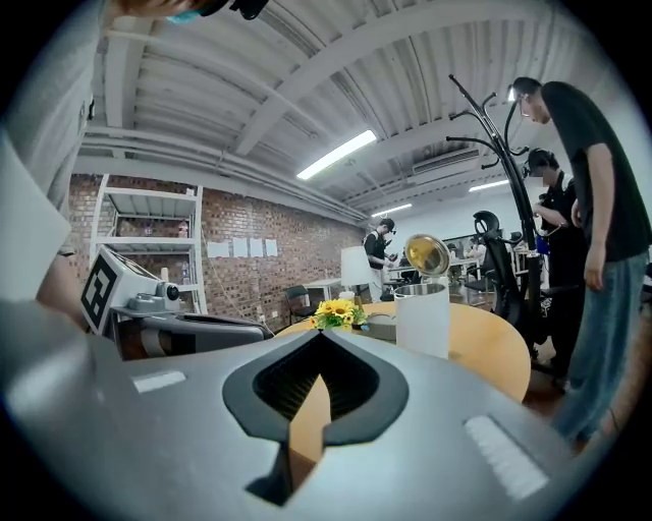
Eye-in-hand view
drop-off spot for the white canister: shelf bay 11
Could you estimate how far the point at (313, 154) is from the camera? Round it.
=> 8 feet
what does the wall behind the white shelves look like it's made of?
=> brick
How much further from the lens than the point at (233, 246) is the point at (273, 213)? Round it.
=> 2 feet
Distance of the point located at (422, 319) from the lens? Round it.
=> 1 foot
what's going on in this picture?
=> it's a wide fisheye view from a gripper in a workshop-like room, with a round table, a coat rack and several people around.
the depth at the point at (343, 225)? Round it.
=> 16 feet
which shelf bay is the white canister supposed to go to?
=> shelf bay 11
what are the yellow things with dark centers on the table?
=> they look like sunflowers.
